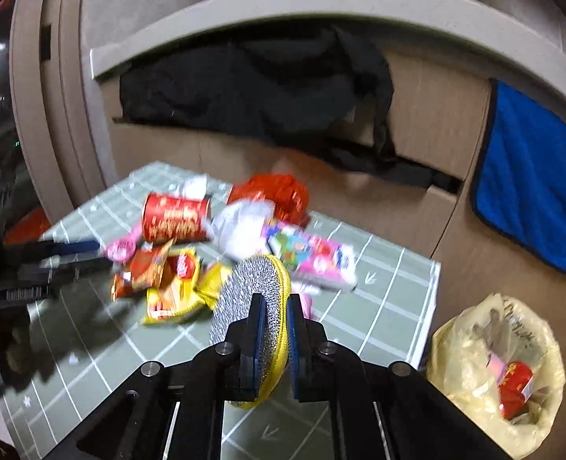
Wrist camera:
Which is nearer in depth, the spot at pixel x=421, y=267 or the yellow snack bag at x=175, y=287? Format: JSON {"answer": "yellow snack bag at x=175, y=287"}
how far apart the spot at pixel x=340, y=299 and the spot at pixel x=110, y=391
(Unit: mm) Format: JSON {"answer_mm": 254}
Find out if the spot at pixel x=102, y=289 is farther than 100 millimeters from the camera
Format: JSON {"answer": true}
